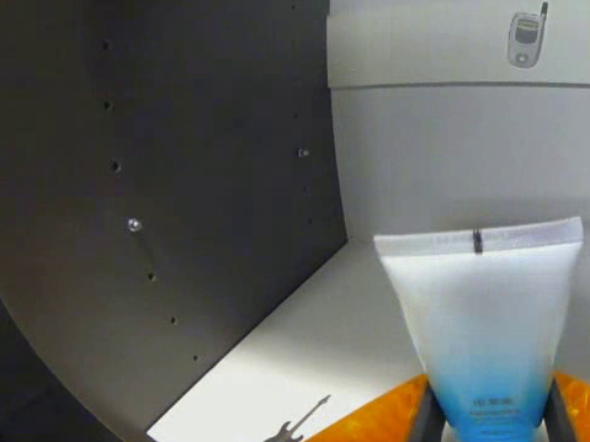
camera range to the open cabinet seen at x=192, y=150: 22.4 cm.
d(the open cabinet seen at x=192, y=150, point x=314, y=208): 13.1 cm.
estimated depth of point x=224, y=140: 24.1 cm.
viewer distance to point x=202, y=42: 20.8 cm.
